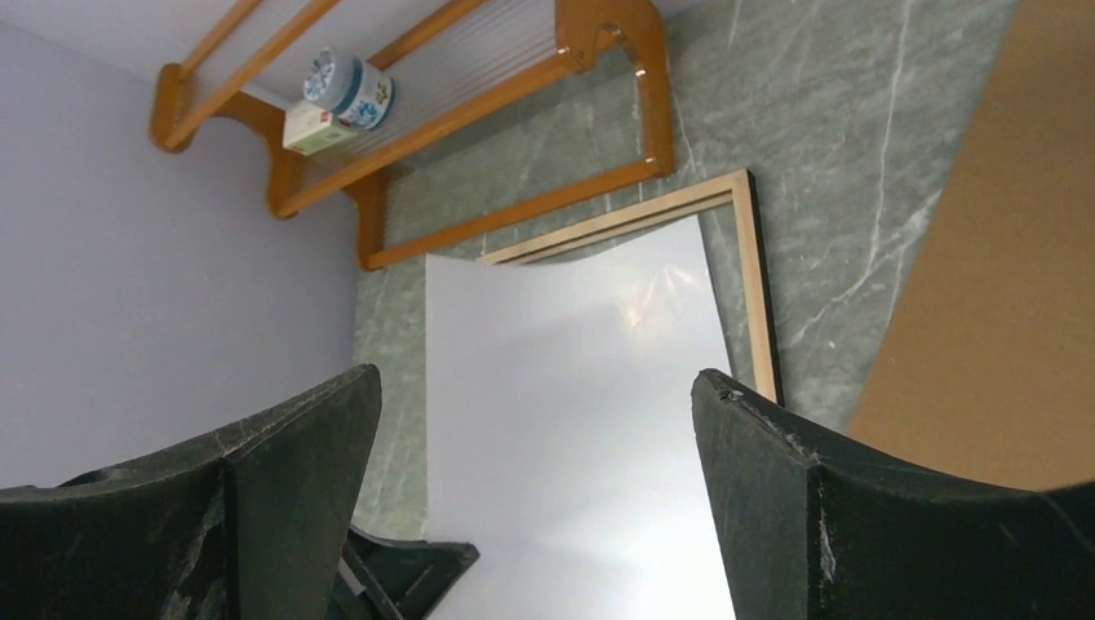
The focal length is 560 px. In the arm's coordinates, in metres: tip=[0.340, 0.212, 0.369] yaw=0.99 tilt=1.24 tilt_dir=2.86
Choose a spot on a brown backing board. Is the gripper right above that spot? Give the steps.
Brown backing board: at (975, 410)
Where the gripper would land: (862, 427)
Offset right in the picture ≈ 0.071 m
Offset up in the picture ≈ 0.009 m
Picture right, in the arm's axes = (cos(yaw), sin(yaw)) = (cos(0.99), sin(0.99)) = (0.549, 0.836)
Picture up, in the arm's axes = (-sin(yaw), cos(yaw)) = (-0.836, 0.549)
Move = offset right · picture right + offset up · picture up = 0.071 · (0.549, 0.836) + 0.009 · (-0.836, 0.549) = (0.031, 0.064) m
New position = tip + move = (0.340, 0.212) + (0.031, 0.064) = (0.371, 0.276) m
Length of the move = √(0.031² + 0.064²) = 0.071 m
Lined up (within 0.02 m)? 0.071 ≥ 0.02, so no
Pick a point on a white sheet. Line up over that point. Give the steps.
White sheet: at (572, 345)
Where the gripper would land: (862, 427)
Offset right in the picture ≈ -0.260 m
Offset up in the picture ≈ 0.091 m
Picture right, in the arm's axes = (cos(yaw), sin(yaw)) = (cos(0.99), sin(0.99)) = (0.549, 0.836)
Picture up, in the arm's axes = (-sin(yaw), cos(yaw)) = (-0.836, 0.549)
Move = offset right · picture right + offset up · picture up = -0.260 · (0.549, 0.836) + 0.091 · (-0.836, 0.549) = (-0.219, -0.167) m
New position = tip + move = (0.340, 0.212) + (-0.219, -0.167) = (0.121, 0.045) m
Length of the move = √((-0.219)² + (-0.167)²) = 0.275 m
Already lined up (within 0.02 m)? 0.275 ≥ 0.02, so no
